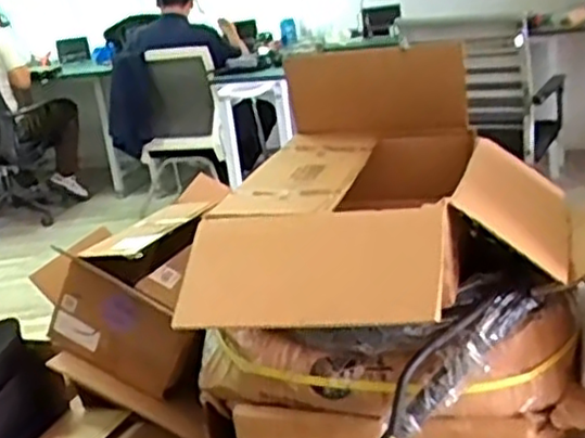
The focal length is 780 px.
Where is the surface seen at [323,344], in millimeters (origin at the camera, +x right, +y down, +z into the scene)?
(53, 210, 1313)

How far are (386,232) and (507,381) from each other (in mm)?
356

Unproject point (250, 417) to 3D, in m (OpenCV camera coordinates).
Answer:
(-0.075, 0.355, 1.394)

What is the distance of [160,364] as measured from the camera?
162.4 centimetres

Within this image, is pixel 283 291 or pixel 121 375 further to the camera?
pixel 121 375

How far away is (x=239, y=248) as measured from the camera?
1.223 m

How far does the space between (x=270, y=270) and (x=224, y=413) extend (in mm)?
383

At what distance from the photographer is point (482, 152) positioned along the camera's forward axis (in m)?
1.538

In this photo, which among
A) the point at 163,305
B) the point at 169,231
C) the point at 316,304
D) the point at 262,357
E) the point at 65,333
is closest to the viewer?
the point at 316,304

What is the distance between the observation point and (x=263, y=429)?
1396 millimetres

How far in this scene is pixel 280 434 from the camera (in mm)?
1387

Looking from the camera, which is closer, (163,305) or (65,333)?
(163,305)

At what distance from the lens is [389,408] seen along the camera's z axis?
1.259m

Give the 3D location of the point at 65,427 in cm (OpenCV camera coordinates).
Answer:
(-53.9, 49.7, 185.1)

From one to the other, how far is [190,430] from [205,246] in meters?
0.540

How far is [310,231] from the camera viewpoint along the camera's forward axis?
119.8cm

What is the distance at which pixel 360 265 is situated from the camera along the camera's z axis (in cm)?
115.8

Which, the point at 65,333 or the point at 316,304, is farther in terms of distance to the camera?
the point at 65,333

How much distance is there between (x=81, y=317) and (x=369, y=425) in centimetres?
67.7

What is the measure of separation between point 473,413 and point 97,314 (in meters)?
0.788

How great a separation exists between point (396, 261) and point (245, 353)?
1.224ft

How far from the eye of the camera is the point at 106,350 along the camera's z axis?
5.355ft

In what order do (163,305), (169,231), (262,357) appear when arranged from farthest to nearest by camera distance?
1. (169,231)
2. (163,305)
3. (262,357)
